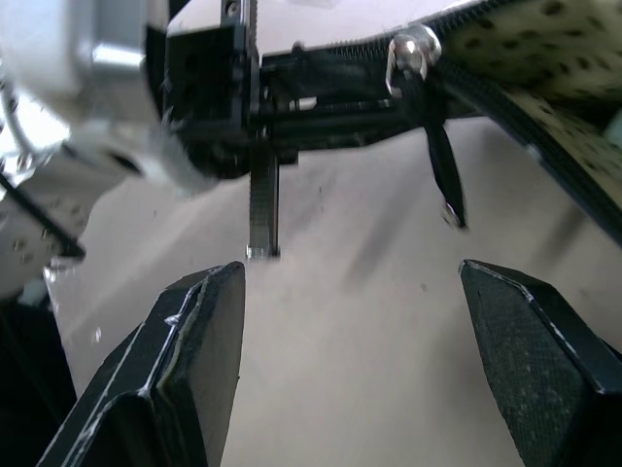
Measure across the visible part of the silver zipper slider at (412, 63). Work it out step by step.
True size: about 1.4 cm
Opposite edges: (393, 38), (424, 79)
Apparent size = sqrt((424 - 393)^2 + (79 - 38)^2) = 51 px
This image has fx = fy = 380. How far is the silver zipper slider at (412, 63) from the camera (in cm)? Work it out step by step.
Distance from the camera = focal length * true size / apparent size = 380 * 1.4 / 51 = 10.4 cm
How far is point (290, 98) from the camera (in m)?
0.140
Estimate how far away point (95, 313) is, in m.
0.281
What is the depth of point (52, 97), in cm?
10.2
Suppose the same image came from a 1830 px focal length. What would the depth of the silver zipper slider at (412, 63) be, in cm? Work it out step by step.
Distance from the camera = focal length * true size / apparent size = 1830 * 1.4 / 51 = 50.2 cm
